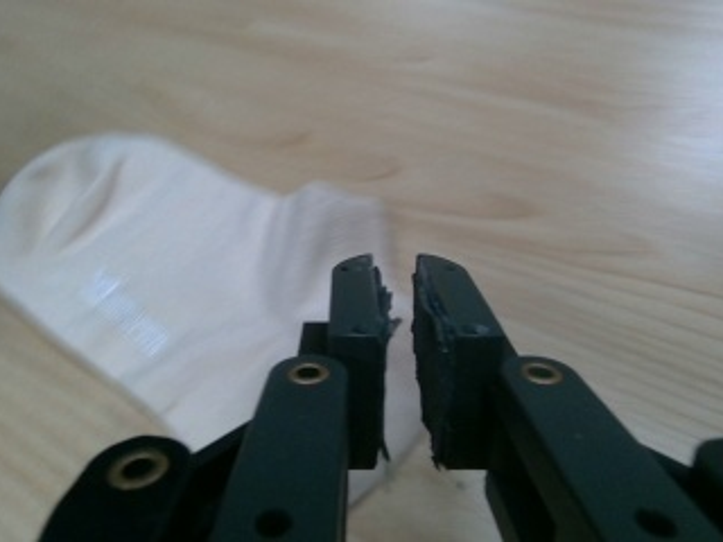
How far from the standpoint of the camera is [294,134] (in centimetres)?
20.0

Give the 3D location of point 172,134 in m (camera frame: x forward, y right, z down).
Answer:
(0.211, -0.082, -0.059)

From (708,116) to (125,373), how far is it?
0.216m

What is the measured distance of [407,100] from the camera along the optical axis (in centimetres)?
20.0

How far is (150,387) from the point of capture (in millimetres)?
150

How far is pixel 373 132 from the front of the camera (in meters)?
0.194

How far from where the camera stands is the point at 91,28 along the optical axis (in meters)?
0.271

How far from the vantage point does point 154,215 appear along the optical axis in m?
0.187

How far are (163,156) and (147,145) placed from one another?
0.039 feet

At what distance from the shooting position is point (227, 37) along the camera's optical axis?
245mm

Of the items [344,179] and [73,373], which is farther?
[344,179]

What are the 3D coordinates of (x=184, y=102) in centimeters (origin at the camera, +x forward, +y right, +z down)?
(22.2, -8.1, -7.7)

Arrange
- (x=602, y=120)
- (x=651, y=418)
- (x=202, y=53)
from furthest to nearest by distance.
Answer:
(x=202, y=53) > (x=602, y=120) > (x=651, y=418)

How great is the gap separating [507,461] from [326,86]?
0.183 metres

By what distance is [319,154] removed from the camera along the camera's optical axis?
0.192 m

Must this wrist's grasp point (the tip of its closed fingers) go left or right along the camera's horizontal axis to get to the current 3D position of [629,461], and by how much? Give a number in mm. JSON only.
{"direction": "right", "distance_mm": 21}

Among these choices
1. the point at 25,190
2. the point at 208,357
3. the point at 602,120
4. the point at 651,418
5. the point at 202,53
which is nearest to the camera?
the point at 651,418

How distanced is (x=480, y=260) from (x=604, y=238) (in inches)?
1.54

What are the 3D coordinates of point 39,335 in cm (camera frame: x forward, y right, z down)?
(16.6, -11.0, 2.2)

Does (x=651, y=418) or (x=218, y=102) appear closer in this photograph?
(x=651, y=418)

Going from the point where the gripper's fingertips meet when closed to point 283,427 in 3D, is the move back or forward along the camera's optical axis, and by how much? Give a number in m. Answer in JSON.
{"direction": "back", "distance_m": 0.054}

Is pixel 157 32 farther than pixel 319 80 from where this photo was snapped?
Yes

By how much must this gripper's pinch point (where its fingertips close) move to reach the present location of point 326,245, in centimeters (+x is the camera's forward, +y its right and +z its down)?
(5.6, -2.0, -1.5)

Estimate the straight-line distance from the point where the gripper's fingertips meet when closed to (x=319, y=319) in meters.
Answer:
0.046

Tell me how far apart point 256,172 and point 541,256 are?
10.9 cm

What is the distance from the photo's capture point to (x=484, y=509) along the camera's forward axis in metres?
0.120

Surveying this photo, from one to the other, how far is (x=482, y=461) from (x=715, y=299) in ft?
0.346
